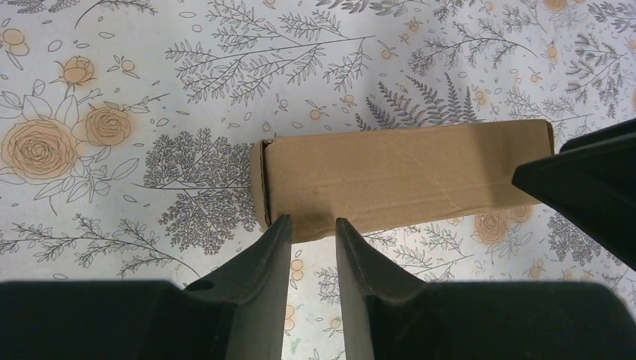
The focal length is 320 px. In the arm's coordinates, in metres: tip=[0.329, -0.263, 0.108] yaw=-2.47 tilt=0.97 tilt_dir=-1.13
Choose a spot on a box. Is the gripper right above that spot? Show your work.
Box: at (389, 179)
Spot straight below the gripper: (309, 222)
Gap right in the picture ≈ 0.043 m
Gap up in the picture ≈ 0.022 m
Picture right, in the arm's axes = (cos(yaw), sin(yaw)) = (cos(-2.47), sin(-2.47)) = (-0.783, -0.622)
Picture up, in the arm's axes = (-sin(yaw), cos(yaw)) = (0.622, -0.783)
Move = gap right · picture right + gap up · picture up = 0.043 · (-0.783, -0.622) + 0.022 · (0.622, -0.783) = (-0.020, -0.044) m
Target = tip + move = (0.329, -0.263) + (-0.020, -0.044) = (0.309, -0.307) m
Distance to move = √((-0.020)² + (-0.044)²) = 0.048 m
Lined up (within 0.02 m)? 0.048 ≥ 0.02, so no
